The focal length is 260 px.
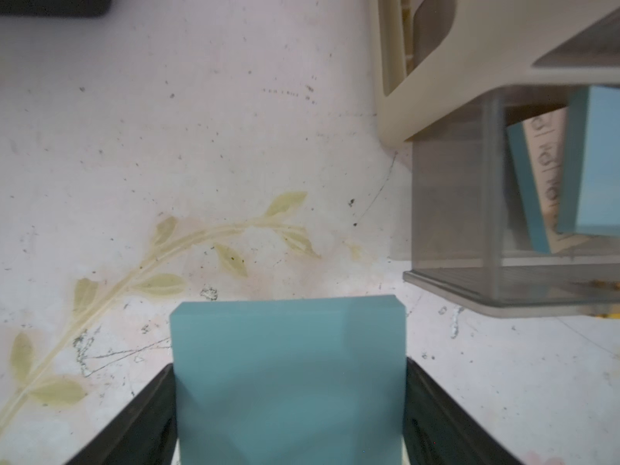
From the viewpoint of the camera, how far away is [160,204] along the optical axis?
0.149 m

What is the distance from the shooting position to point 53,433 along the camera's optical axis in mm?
137

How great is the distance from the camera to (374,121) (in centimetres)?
17.6

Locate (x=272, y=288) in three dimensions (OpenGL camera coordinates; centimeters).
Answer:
(-2.4, -3.2, -16.2)

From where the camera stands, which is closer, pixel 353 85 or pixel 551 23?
pixel 551 23

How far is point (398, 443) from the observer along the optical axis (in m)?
0.090

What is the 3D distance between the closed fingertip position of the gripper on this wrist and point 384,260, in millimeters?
104

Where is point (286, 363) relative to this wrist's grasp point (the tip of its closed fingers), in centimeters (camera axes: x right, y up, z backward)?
(0.1, 1.0, 1.3)

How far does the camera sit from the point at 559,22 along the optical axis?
0.232ft

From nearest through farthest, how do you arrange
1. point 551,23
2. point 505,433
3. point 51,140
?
point 551,23, point 51,140, point 505,433

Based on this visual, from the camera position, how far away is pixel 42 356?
136mm

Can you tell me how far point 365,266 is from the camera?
0.174 m

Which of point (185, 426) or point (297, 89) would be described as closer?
point (185, 426)

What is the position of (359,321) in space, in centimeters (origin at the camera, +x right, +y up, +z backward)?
(1.5, -2.6, -8.4)

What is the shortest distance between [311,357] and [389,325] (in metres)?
0.026

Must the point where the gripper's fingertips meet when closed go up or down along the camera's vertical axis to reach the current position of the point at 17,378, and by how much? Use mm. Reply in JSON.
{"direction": "down", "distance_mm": 28}

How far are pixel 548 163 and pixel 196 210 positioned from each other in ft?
0.699

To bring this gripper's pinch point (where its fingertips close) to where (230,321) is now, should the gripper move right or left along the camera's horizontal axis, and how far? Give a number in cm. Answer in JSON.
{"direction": "left", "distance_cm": 1.7}

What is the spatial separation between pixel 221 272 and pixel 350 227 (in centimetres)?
8.6

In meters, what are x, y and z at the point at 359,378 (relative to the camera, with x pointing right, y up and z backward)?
(0.015, -0.043, -0.086)

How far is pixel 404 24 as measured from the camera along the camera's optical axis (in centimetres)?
15.7

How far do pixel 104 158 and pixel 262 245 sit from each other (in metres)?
0.105

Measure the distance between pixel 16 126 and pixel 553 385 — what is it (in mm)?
378

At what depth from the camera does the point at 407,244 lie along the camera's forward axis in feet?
0.593

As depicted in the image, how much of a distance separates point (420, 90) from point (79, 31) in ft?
0.634

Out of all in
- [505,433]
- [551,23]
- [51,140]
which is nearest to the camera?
[551,23]

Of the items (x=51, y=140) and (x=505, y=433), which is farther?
(x=505, y=433)
